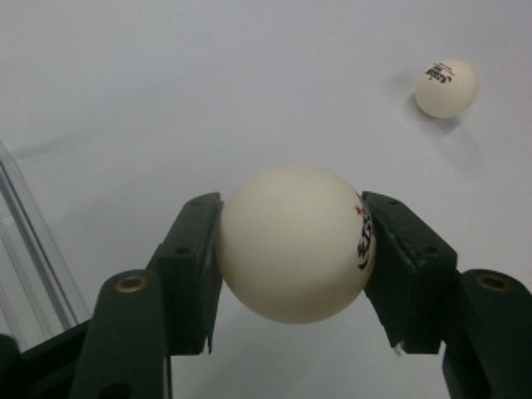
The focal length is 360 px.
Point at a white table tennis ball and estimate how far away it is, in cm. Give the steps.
Pixel: (448, 83)
Edge pixels: (428, 69), (466, 107)
Size in the image = √((466 − 428)² + (107 − 69)²) = 54 px
Physical size ≈ 3.6 cm
Distance from the camera = focal length × physical size / size in the image = 360 × 3.6 / 54 = 24.0 cm
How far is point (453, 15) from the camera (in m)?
0.334
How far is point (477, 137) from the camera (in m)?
0.264
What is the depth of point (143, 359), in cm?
5.2
